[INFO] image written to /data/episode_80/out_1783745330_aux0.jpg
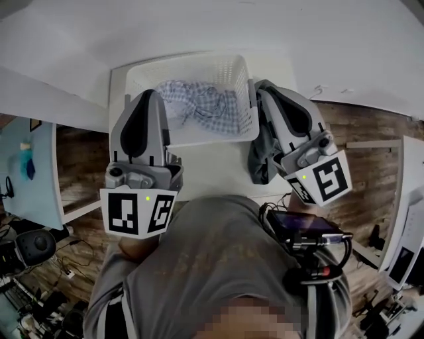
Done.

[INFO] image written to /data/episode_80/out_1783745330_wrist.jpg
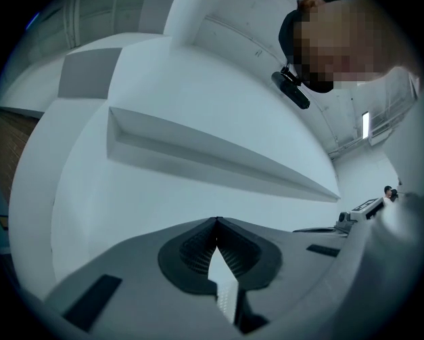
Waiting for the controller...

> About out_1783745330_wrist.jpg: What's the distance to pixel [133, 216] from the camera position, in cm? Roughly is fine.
That's 30 cm.
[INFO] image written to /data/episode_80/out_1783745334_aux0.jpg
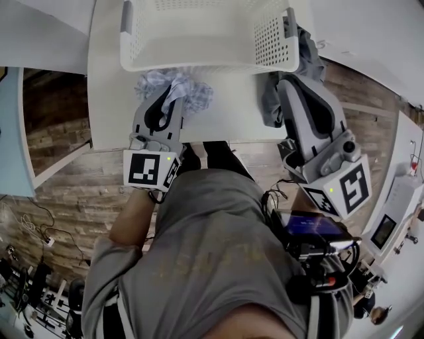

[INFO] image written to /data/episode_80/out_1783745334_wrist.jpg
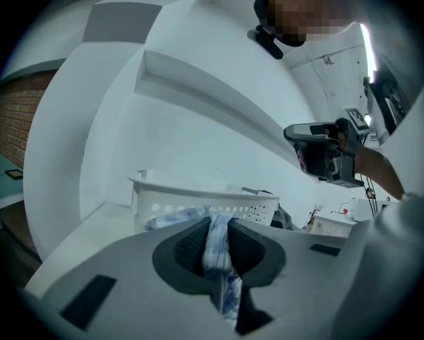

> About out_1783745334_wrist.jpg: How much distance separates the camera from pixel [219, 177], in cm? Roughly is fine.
It's about 57 cm away.
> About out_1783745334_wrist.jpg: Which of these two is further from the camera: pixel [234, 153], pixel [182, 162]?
Pixel [234, 153] is the more distant one.
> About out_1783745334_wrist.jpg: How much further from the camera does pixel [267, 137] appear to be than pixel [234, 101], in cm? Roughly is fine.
That's about 21 cm.
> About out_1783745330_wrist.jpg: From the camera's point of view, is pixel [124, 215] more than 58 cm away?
No
